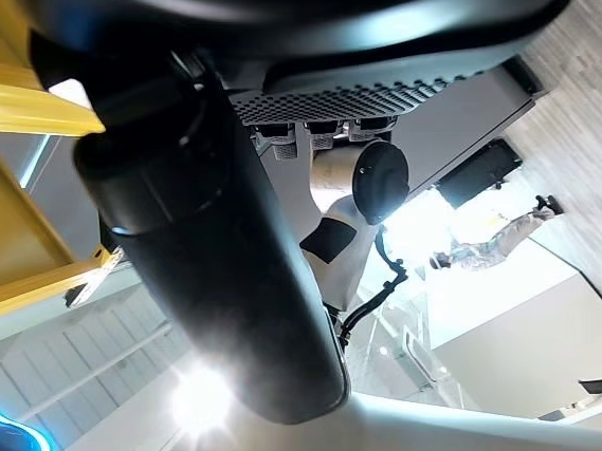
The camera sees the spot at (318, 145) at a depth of 15.0 cm.
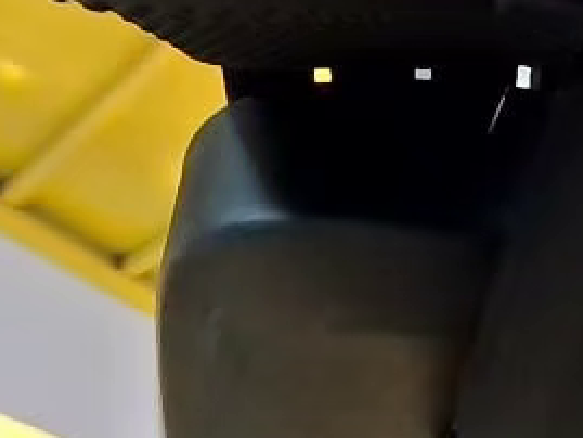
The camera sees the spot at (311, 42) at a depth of 7.1 cm.
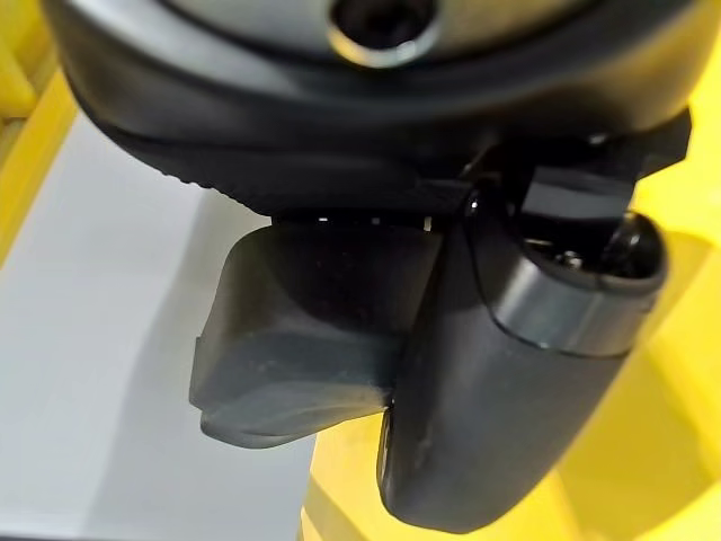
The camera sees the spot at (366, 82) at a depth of 4.5 cm.
